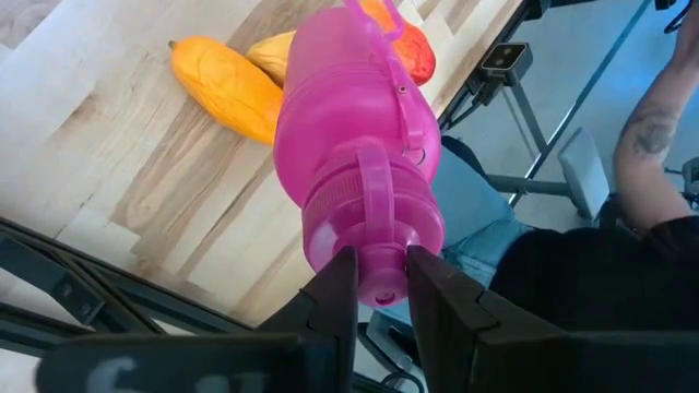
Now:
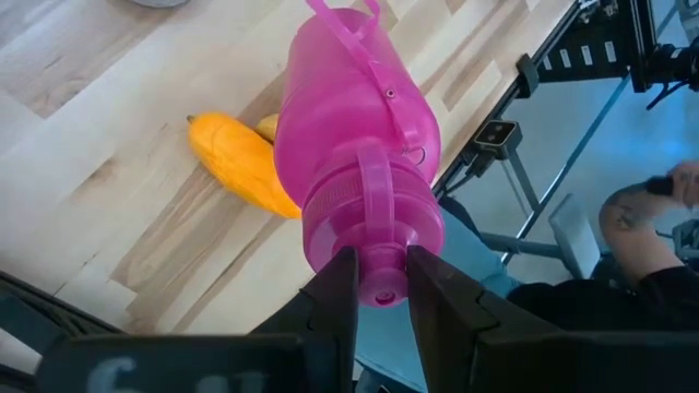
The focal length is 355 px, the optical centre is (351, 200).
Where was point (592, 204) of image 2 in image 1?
[601, 143]
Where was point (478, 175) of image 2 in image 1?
[485, 103]
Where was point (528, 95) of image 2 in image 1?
[539, 15]
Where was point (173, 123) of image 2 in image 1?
[155, 53]
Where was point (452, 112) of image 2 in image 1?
[457, 36]
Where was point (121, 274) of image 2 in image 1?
[121, 216]
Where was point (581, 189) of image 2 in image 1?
[591, 128]
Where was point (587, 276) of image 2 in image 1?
[594, 215]
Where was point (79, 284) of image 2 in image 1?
[78, 227]
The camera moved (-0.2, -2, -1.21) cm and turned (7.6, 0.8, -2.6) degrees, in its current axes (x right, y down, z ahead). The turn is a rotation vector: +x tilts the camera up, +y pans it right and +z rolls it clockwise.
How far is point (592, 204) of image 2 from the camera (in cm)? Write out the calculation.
Match in image 1: (601, 143)
Lens distortion: small
Corrected for the turn = (601, 143) rotated by (-7.6, -0.8, 2.6) degrees = (592, 202)
Parallax in y = 202 - 204 = -2 px, too small to triangulate
Depth by eye: about 252.3 cm
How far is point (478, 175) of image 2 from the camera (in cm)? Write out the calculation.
Match in image 1: (485, 103)
Lens distortion: small
Corrected for the turn = (485, 103) rotated by (-7.6, -0.8, 2.6) degrees = (479, 158)
Parallax in y = 158 - 175 = -17 px
Pixels from centre = 158 - 200 = -42 px
Depth = (focal length * move down - pixels from centre * move ahead) / parallax = (355 * (-2) - (-42) * (-1.21)) / (-17) = (-710 - 50.82) / (-17) = -760.82 / (-17) = 44.8 cm
